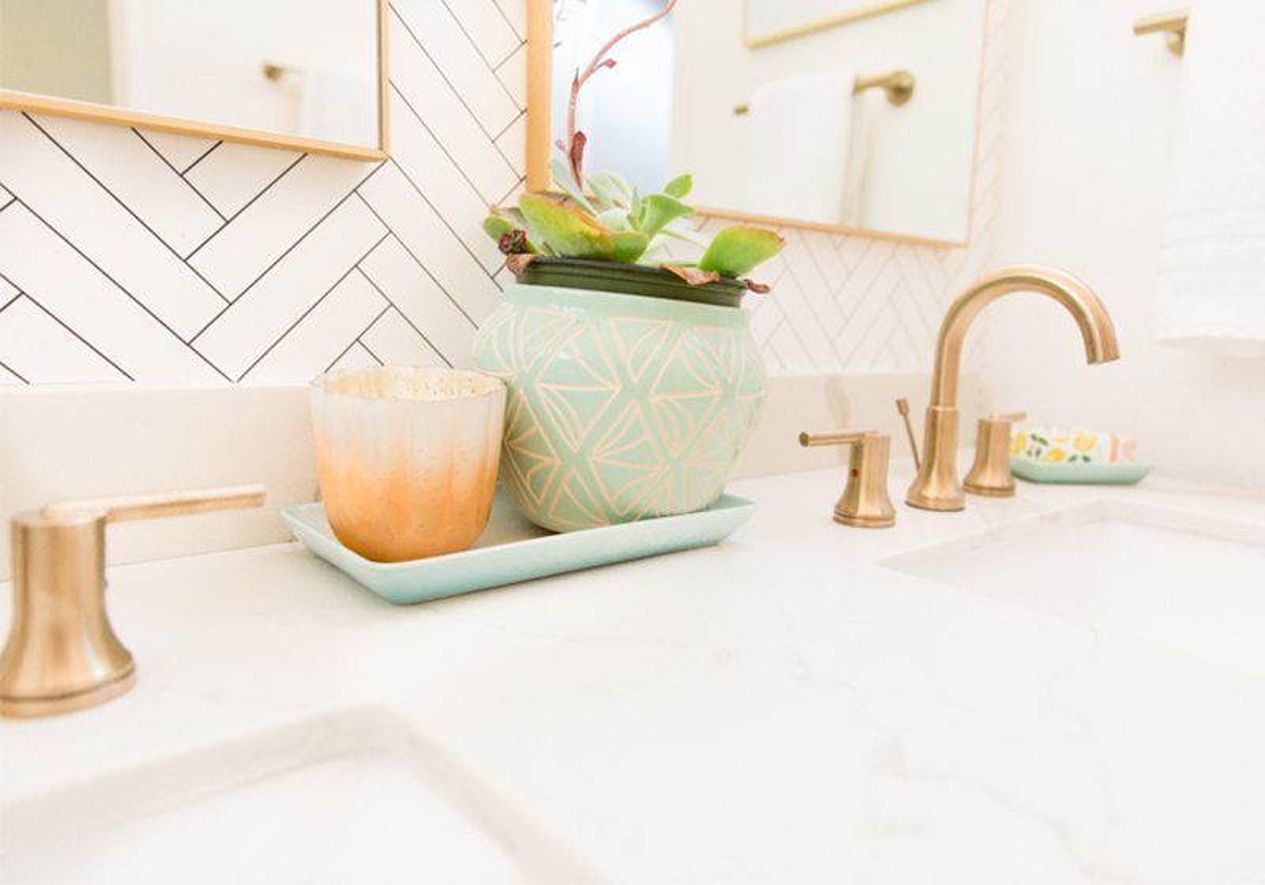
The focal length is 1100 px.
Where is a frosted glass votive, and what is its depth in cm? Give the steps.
Position in the image: (407, 457)
Edges: (402, 560), (410, 367)
Size in the image = √((410 − 402)² + (560 − 367)²) = 193 px
Real size ≈ 10.2 cm
Distance from the camera = focal length × real size / size in the image = 1100 × 10.2 / 193 = 58.1 cm
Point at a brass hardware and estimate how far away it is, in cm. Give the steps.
Position in the image: (947, 365)
Edges: (906, 498), (1064, 274)
Size in the image = √((1064 − 906)² + (498 − 274)²) = 274 px
Real size ≈ 21.8 cm
Distance from the camera = focal length × real size / size in the image = 1100 × 21.8 / 274 = 87.5 cm
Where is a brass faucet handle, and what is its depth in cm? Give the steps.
Position in the image: (158, 504)
Edges: (43, 514), (263, 495)
Size in the image = √((263 − 43)² + (514 − 495)²) = 221 px
Real size ≈ 9.9 cm
Distance from the camera = focal length × real size / size in the image = 1100 × 9.9 / 221 = 49.3 cm
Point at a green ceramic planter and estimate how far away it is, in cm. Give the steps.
Position in the image: (620, 399)
Edges: (506, 402), (762, 395)
Size in the image = √((762 − 506)² + (402 − 395)²) = 256 px
Real size ≈ 15.1 cm
Distance from the camera = focal length × real size / size in the image = 1100 × 15.1 / 256 = 64.9 cm
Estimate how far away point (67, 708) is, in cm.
46.0
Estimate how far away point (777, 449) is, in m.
0.970
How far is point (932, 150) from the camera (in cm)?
109.0
